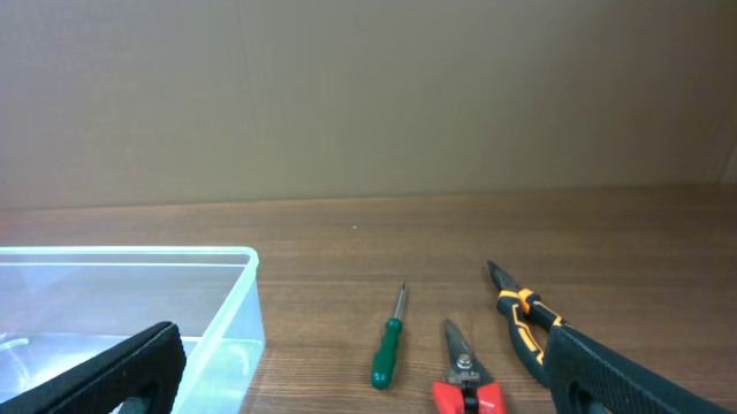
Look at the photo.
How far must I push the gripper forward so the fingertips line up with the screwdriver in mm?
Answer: about 155 millimetres
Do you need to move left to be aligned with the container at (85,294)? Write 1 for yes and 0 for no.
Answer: 1
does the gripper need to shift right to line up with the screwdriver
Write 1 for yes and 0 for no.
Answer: 1
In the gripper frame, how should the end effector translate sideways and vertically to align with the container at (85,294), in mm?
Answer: left 267 millimetres, down 152 millimetres
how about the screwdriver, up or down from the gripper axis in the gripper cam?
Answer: down
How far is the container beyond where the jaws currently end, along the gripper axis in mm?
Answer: about 211 millimetres
